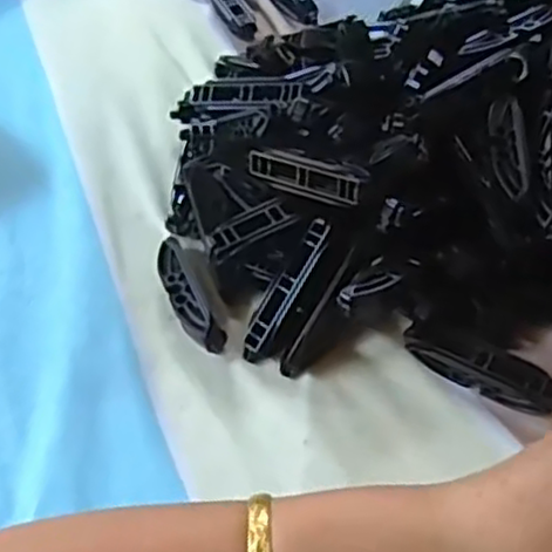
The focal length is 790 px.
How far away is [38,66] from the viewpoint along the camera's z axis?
0.614 m

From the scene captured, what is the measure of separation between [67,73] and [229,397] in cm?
32.3

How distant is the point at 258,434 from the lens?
1.237 ft

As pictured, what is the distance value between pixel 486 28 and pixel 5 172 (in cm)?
31.7

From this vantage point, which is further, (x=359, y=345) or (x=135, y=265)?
(x=135, y=265)

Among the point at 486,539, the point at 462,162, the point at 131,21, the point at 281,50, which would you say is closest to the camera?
the point at 486,539

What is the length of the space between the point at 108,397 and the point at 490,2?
30.3 cm

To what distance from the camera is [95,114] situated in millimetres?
557

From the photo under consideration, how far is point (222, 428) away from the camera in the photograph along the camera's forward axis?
38.2 cm

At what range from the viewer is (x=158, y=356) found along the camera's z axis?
41.3 centimetres

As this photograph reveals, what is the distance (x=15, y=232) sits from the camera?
1.609ft

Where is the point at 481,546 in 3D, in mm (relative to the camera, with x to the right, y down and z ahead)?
(69, 91, 265)

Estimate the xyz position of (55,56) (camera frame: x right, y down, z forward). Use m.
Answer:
(-0.170, -0.170, 0.617)

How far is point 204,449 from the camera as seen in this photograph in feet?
1.235

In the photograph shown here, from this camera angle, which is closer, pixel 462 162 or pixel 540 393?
pixel 540 393

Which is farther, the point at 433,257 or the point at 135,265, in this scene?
the point at 135,265

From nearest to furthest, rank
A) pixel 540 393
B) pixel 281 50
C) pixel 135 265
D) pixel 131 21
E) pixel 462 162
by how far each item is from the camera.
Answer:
pixel 540 393 → pixel 462 162 → pixel 135 265 → pixel 281 50 → pixel 131 21

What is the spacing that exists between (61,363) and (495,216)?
233mm

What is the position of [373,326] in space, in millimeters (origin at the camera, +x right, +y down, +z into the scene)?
(51, 26, 409)

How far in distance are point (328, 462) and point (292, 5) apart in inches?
16.23

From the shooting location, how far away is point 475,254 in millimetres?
389

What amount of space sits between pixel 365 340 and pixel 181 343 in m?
0.095

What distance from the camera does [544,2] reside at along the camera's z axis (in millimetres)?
445
